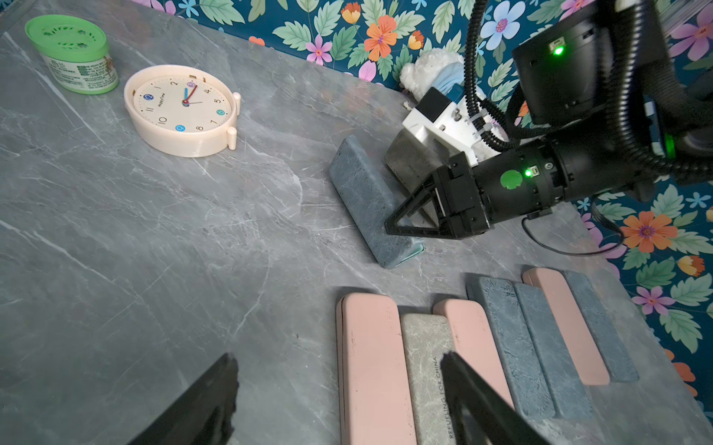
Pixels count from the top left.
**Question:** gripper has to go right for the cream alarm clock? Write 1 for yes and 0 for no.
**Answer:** 0

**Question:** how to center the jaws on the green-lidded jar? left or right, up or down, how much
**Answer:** left by 31.9 centimeters / up by 13.7 centimeters

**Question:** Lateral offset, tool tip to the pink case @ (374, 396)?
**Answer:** right by 2.8 centimeters

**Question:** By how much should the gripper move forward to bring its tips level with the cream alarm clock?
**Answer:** about 29.0 centimeters

